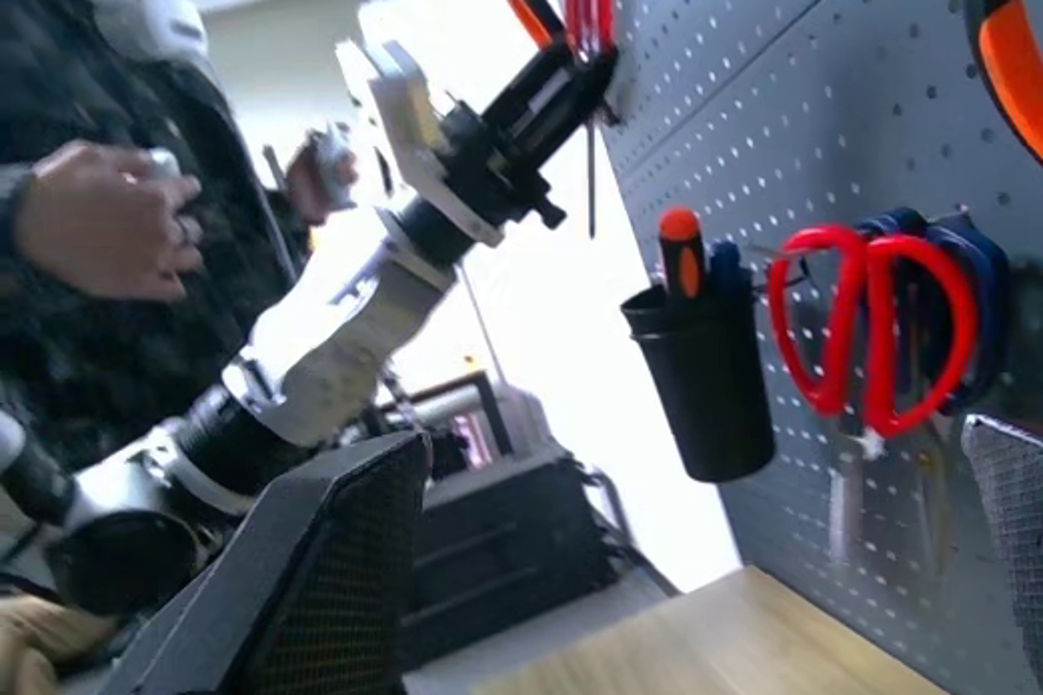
Q1. Let me know the depth of the red-handled steel scissors at <867, 257>.
A1. Around 30.2 cm.

Q2. How much is the width of the black cup?
A2. roughly 6.1 cm

Q3. What's the camera depth reading for the black cup?
A3. About 43.6 cm.

Q4. Tell me the distance between the red-handled steel scissors at <867, 257> and the black cup at <699, 343>.
A4. Estimated: 14.5 cm.

